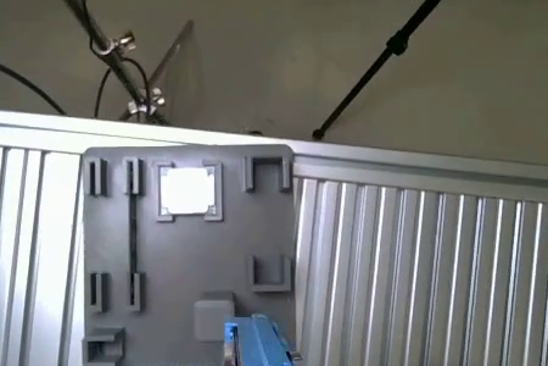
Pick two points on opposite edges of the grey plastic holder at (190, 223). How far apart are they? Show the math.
Real span ≈ 21.4 cm
Opposite edges: (186, 146), (189, 365)
Apparent span = √((189 − 186)² + (365 − 146)²) = 219 px
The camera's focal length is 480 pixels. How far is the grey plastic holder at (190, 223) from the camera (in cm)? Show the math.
Depth = focal length × real span ÷ apparent span = 480 × 21.4 ÷ 219 = 46.9 cm
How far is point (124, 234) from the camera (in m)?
0.47
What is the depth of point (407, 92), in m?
1.33
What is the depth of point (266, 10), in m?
1.33
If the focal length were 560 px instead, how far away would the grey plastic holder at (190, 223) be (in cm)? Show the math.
Depth = focal length × real span ÷ apparent span = 560 × 21.4 ÷ 219 = 54.7 cm
